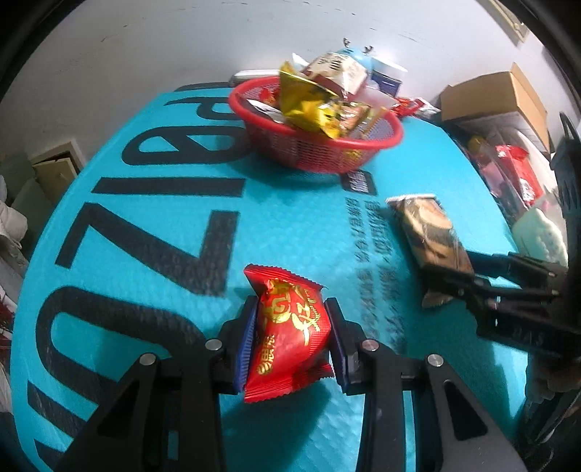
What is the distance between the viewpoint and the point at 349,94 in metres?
0.180

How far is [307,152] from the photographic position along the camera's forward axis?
0.545ft

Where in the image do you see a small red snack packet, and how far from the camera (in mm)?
(289, 345), 85 mm

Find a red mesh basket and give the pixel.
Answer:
(327,154)

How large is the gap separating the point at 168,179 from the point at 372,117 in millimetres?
204

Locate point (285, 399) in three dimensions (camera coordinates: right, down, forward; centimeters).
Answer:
(-0.2, 8.8, 10.5)

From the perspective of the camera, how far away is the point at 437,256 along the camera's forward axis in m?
0.139

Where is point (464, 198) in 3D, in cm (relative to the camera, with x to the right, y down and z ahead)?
(23.5, -6.3, 22.6)

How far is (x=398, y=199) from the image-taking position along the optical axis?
0.558ft

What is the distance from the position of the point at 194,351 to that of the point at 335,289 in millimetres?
101

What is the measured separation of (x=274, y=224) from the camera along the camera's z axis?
16.8cm

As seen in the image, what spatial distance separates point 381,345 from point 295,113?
0.478 ft

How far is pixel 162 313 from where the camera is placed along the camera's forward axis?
0.399 feet

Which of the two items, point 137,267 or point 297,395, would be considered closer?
point 297,395

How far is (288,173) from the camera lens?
0.202 meters

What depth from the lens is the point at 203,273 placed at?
0.461 feet

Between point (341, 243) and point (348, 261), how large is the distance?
0.015m

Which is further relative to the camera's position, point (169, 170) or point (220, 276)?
point (169, 170)

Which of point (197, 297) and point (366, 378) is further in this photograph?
point (197, 297)
